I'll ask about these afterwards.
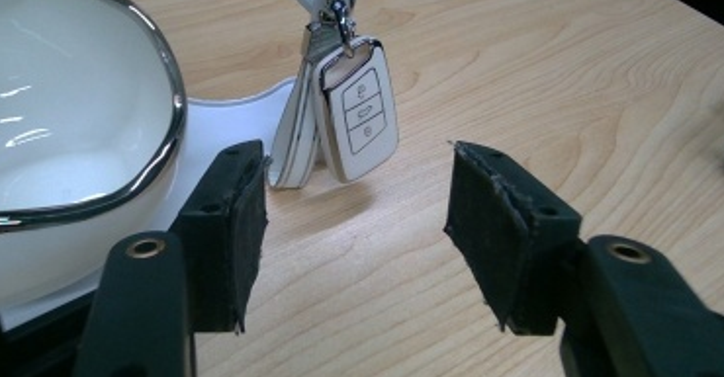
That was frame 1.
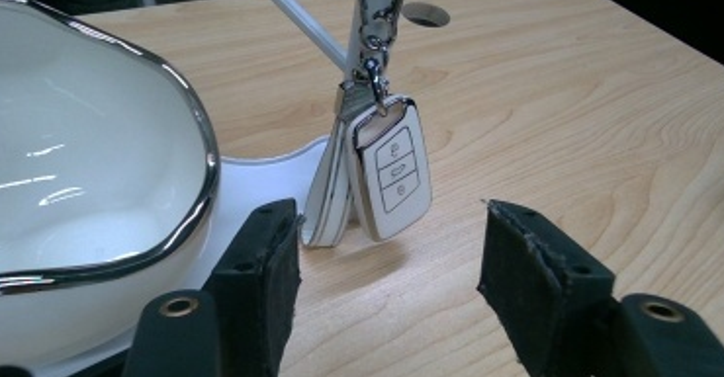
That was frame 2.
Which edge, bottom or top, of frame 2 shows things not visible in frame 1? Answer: Top.
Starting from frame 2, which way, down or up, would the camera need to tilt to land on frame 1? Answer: Down.
